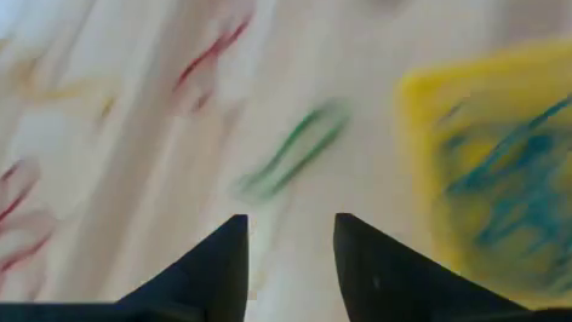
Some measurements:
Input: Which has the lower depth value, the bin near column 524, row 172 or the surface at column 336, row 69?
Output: In the depth comparison of the bin near column 524, row 172 and the surface at column 336, row 69, the closer one is the bin near column 524, row 172.
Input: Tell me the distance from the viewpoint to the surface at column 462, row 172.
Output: Looking through the camera, the surface at column 462, row 172 is about 21.2 centimeters away.
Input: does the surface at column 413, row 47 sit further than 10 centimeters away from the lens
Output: Yes.
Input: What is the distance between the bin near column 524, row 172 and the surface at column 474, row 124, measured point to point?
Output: The 3D distance between the bin near column 524, row 172 and the surface at column 474, row 124 comes to 3.4 centimeters.
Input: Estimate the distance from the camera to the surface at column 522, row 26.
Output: The camera depth at the surface at column 522, row 26 is 23.6 centimeters.
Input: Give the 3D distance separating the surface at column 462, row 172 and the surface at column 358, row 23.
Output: The surface at column 462, row 172 and the surface at column 358, row 23 sit about 11.6 centimeters from each other.
